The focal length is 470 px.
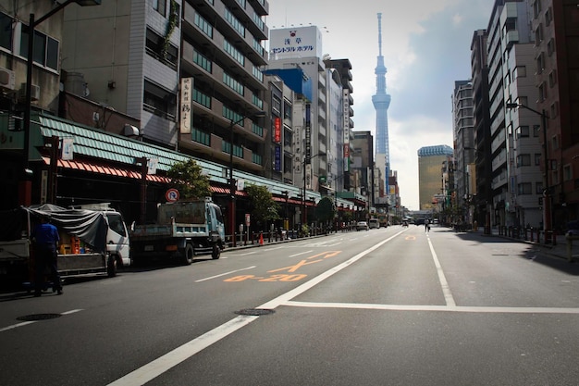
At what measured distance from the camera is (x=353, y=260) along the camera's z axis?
1938cm

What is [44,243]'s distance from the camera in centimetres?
1077

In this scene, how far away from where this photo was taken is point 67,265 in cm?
1305

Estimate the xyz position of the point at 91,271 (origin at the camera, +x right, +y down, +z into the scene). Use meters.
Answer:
(-5.92, 2.35, 14.08)

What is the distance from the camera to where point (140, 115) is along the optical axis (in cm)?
2983

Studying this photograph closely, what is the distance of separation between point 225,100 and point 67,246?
111 ft

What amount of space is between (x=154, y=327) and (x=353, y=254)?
55.6 ft

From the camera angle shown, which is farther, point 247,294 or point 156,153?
point 156,153

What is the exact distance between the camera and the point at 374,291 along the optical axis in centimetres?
1091

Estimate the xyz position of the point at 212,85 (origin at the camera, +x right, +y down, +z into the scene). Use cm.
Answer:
(-690, -958, 4212)

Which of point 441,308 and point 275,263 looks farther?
point 275,263

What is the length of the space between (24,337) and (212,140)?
3345 cm

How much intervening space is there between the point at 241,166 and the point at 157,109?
17421mm

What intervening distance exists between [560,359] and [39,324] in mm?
7494

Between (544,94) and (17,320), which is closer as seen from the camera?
(17,320)

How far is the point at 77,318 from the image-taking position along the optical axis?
8.07 meters

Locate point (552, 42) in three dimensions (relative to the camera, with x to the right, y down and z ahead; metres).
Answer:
(25.96, -14.87, 46.53)

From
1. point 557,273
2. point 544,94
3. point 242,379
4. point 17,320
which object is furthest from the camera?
point 544,94

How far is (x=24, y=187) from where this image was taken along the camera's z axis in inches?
619

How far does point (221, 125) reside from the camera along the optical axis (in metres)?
44.0

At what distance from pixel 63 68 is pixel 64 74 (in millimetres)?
4789

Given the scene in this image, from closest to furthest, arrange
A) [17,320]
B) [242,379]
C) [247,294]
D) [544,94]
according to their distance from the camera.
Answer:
1. [242,379]
2. [17,320]
3. [247,294]
4. [544,94]

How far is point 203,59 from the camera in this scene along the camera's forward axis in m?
38.9
